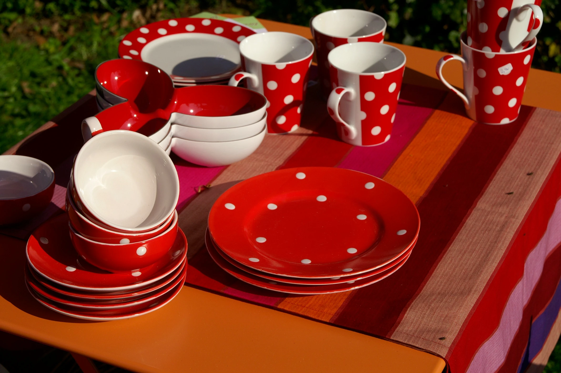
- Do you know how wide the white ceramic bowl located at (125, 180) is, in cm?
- 13.1 cm
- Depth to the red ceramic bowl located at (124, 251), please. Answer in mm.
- 960 mm
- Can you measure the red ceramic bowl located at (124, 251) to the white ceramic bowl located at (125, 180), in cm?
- 10.8 cm
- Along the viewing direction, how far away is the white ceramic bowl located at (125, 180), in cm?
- 103.2 cm
